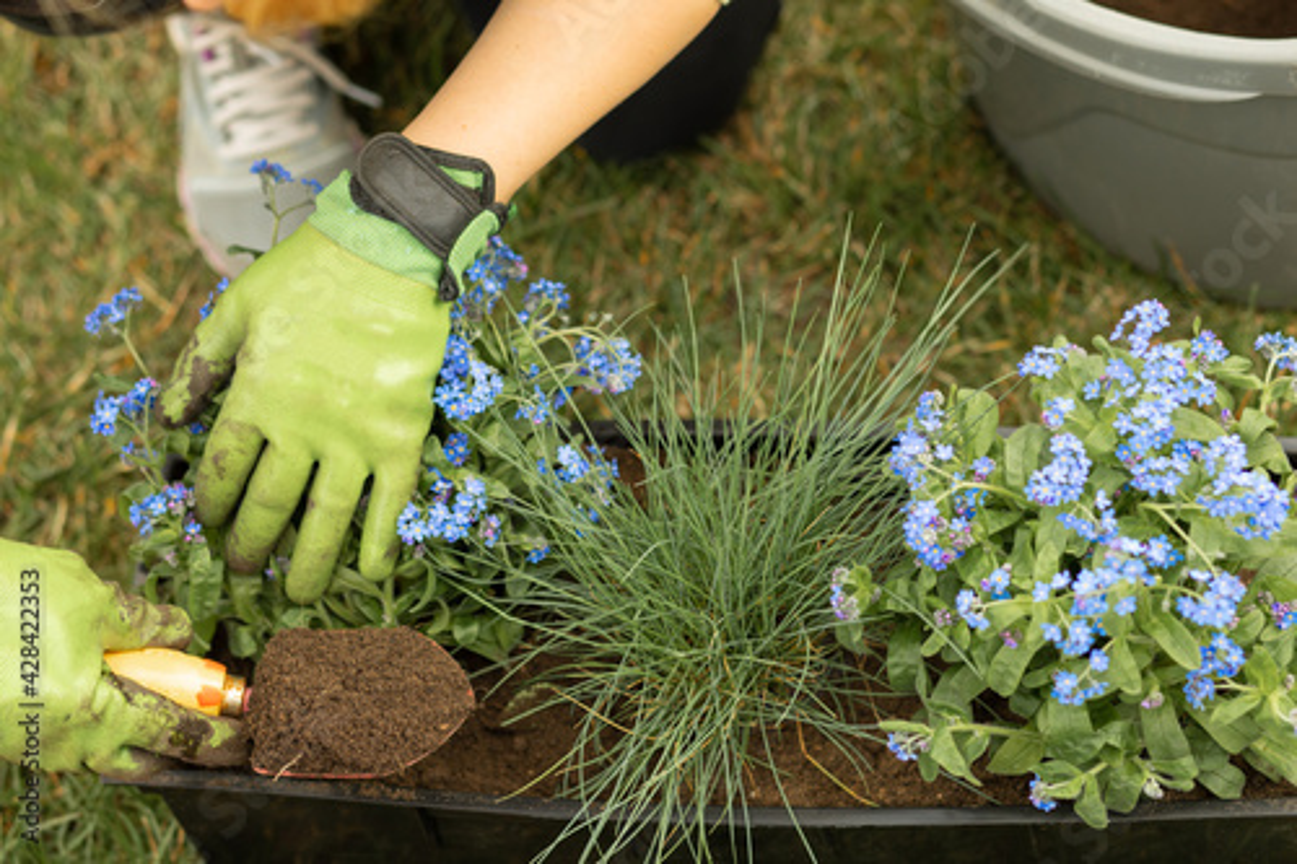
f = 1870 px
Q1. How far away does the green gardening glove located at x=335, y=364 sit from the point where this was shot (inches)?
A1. Approximately 34.7 in.

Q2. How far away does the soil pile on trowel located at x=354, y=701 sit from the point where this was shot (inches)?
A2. Approximately 33.7 in.

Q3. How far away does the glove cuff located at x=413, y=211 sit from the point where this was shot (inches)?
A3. Approximately 35.3 in.

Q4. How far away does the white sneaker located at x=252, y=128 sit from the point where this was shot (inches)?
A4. Approximately 48.3 in.

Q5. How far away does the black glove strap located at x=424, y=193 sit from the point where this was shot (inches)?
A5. Approximately 35.4 in.

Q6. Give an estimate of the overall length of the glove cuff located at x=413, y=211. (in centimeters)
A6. Approximately 8.8 cm.

